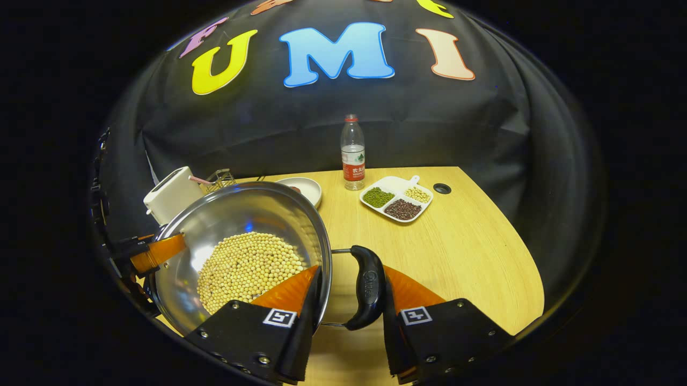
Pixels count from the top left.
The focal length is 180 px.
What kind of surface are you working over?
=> A light wooden tabletop
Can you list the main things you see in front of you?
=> Metal pan, soybeans, bottle, divided plate, white container, colourful letters
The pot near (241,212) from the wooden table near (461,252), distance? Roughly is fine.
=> ~404 millimeters
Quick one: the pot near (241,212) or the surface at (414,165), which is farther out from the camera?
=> the surface at (414,165)
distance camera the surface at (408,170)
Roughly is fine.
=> ~554 millimeters
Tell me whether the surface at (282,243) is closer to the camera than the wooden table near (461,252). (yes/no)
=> yes
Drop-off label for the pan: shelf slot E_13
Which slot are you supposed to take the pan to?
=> The pan should go to slot E_13.
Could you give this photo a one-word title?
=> Beans
